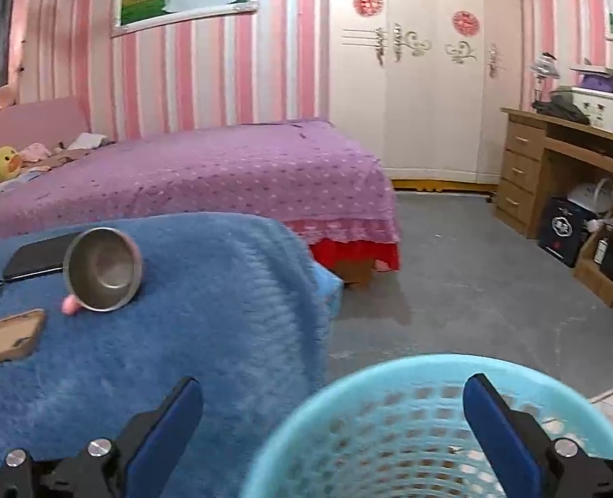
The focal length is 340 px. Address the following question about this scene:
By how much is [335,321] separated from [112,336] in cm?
88.6

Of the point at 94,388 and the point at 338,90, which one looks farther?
the point at 338,90

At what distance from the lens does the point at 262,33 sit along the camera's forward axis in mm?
2454

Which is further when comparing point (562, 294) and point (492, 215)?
point (492, 215)

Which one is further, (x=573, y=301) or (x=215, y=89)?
(x=215, y=89)

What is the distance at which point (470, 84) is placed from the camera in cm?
214.3

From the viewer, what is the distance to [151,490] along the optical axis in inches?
2.56

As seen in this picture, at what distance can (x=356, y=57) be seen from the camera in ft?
6.742

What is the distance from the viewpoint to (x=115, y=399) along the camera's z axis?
0.635 ft

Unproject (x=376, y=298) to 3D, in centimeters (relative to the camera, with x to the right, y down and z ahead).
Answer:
(25.2, 17.6, 119.8)

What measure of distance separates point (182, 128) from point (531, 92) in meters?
2.960

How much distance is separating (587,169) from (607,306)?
0.816 m

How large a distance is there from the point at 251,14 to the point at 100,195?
7.555 feet

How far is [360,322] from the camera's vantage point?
42.19 inches

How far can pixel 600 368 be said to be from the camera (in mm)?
748

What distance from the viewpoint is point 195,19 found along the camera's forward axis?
7.632ft

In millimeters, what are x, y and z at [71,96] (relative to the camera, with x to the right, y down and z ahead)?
(-2181, -1455, 2355)

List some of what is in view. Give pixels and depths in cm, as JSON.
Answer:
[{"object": "purple bed", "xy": [220, 177], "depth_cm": 97.8}, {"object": "light-blue basket", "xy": [275, 475], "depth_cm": 15.2}]
